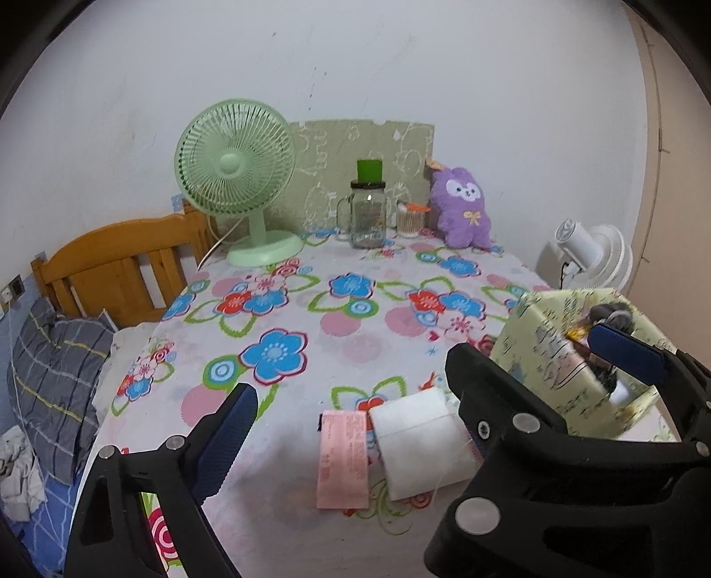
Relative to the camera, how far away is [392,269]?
487mm

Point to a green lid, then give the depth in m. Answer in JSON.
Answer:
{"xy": [369, 171], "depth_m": 0.488}

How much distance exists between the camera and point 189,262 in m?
0.653

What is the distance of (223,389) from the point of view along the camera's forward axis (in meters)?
0.264

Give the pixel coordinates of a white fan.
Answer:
(591, 254)

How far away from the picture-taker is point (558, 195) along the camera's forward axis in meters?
0.665

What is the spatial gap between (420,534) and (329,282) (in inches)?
14.87

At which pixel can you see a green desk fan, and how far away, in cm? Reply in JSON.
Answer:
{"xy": [236, 178], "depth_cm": 37.3}

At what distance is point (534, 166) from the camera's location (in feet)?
2.007

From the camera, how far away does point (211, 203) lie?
398 mm

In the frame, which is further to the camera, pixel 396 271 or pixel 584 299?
pixel 396 271

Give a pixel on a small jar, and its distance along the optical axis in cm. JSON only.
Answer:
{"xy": [409, 220], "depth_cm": 60.1}

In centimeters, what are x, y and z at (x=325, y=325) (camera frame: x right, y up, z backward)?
(-4.2, -1.9, -35.5)

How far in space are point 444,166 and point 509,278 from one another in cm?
34.8

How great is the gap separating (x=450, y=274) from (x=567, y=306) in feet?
0.823

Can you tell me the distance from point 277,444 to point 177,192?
671 mm

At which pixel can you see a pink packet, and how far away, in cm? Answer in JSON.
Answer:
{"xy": [342, 458], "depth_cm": 19.6}

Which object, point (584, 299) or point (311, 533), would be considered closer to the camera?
point (311, 533)

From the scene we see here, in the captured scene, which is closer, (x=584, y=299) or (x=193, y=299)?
(x=584, y=299)

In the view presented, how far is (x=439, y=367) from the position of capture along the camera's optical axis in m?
0.290

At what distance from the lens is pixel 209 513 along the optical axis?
0.494ft

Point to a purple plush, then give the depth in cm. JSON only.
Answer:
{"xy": [462, 214], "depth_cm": 55.3}

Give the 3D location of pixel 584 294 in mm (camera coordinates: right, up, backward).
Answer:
(261, 19, -237)
